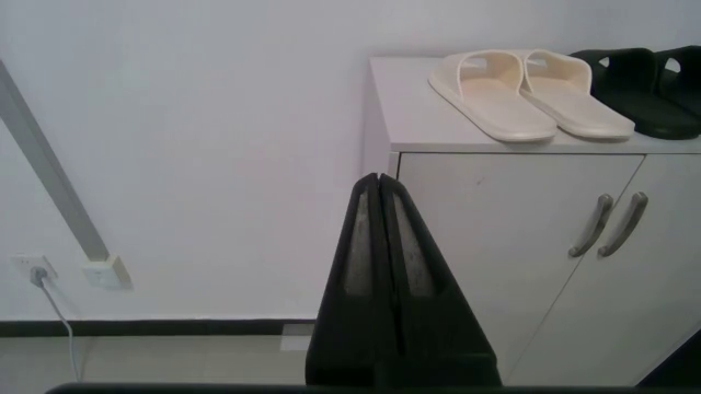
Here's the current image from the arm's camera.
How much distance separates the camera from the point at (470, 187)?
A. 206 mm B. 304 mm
B.

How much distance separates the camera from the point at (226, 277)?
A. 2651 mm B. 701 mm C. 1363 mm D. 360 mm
B.

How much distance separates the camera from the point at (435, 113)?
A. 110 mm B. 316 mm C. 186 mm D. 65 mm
B.

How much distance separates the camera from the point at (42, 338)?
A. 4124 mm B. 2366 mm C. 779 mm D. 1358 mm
C.

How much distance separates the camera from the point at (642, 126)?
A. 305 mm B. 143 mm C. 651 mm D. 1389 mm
A.

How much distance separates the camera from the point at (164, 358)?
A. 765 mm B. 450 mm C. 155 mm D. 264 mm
A.

